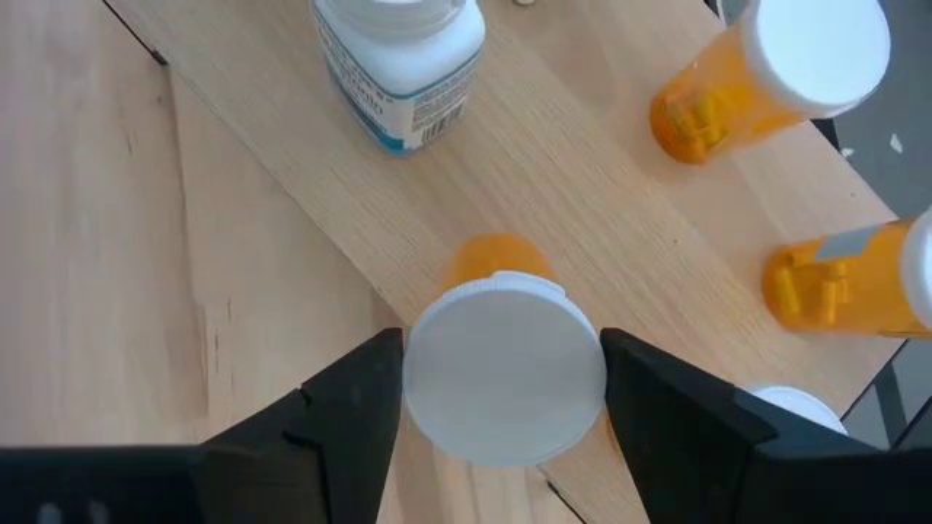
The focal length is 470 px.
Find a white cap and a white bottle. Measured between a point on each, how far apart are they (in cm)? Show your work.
White cap: at (503, 357), depth ≈ 9.9 cm
White bottle: at (402, 44), depth ≈ 11.9 cm
Gap across the image ≈ 7.9 cm
Depth gap = 11.9 - 9.9 = 2.0 cm
Distance = √(gap across the image² + depth gap²) = √(7.9² + 2.0²) = 8.1 cm
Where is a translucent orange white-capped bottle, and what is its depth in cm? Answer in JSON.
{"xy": [791, 67], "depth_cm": 13.8}
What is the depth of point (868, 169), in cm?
139.0
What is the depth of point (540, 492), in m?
0.32
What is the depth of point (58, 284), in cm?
29.7
